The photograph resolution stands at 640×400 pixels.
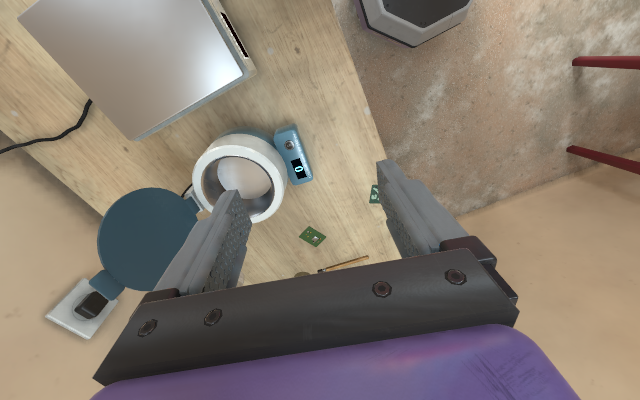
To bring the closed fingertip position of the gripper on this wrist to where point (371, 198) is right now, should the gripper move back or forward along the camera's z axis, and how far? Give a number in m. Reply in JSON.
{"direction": "forward", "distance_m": 0.393}

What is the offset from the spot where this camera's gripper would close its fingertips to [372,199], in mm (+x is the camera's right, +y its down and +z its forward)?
(125, 2, 394)

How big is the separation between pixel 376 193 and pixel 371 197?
0.014 metres

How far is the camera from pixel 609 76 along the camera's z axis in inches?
49.74

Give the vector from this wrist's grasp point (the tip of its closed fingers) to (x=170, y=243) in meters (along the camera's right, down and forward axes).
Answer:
(-0.215, 0.068, 0.204)

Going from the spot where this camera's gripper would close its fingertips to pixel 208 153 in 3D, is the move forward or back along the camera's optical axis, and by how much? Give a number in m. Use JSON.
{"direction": "forward", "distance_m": 0.216}

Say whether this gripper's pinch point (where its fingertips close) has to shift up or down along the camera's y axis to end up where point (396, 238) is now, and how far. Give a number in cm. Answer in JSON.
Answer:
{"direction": "down", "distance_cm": 2.3}

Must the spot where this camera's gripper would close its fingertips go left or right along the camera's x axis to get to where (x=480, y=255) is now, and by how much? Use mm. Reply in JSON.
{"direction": "right", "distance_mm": 54}

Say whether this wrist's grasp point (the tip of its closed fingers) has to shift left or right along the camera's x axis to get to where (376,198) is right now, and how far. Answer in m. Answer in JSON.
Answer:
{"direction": "right", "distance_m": 0.134}

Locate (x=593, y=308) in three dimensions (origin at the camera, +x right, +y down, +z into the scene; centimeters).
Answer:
(113.6, 45.1, 100.3)

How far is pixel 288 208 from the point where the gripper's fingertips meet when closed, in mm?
404

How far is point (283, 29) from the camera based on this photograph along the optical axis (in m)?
0.379

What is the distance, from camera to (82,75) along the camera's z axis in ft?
1.066

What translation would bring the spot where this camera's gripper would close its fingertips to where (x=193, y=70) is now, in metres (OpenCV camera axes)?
(-0.166, -0.172, 0.175)

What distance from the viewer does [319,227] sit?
0.583 m

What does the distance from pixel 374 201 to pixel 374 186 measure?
0.039 metres

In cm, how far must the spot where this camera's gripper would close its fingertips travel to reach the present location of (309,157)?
34.7

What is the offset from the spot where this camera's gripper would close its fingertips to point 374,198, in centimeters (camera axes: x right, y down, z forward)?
(12.9, 0.0, 39.1)

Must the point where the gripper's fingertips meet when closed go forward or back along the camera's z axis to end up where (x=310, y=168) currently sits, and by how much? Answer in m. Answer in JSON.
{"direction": "forward", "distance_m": 0.304}
